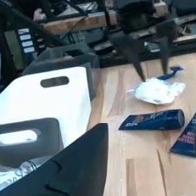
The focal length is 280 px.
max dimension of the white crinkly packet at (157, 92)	0.084 meters
